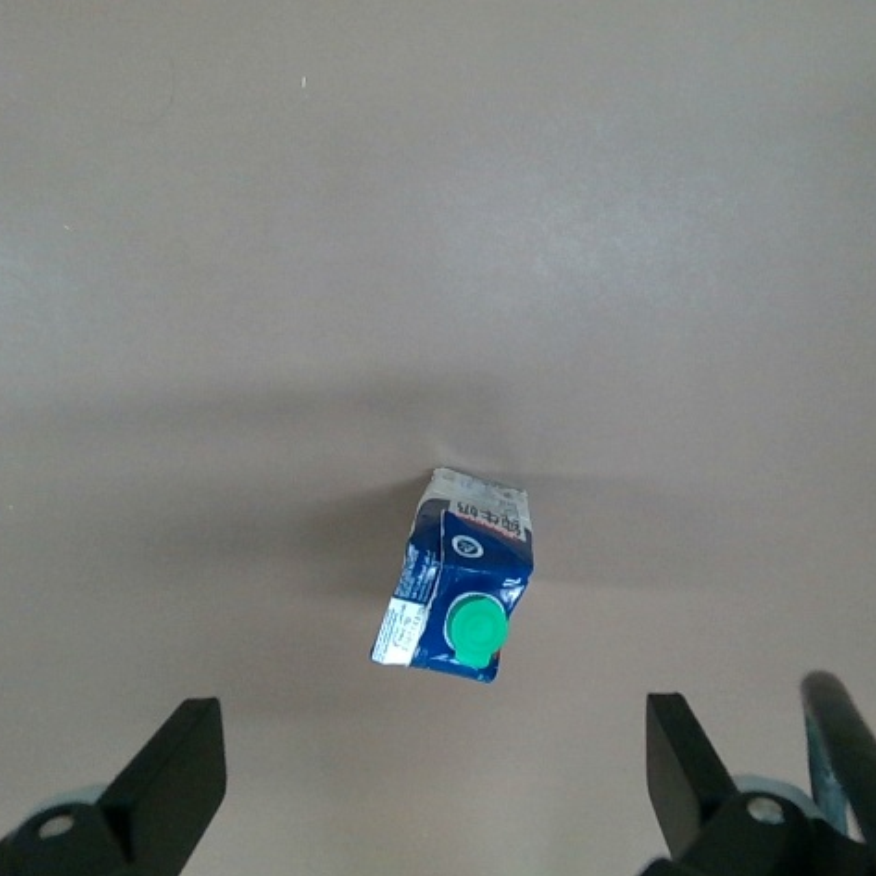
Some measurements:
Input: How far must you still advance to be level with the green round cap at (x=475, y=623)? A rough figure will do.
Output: Roughly 8 in
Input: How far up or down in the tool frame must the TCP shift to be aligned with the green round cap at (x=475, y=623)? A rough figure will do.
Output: Down: 2 in
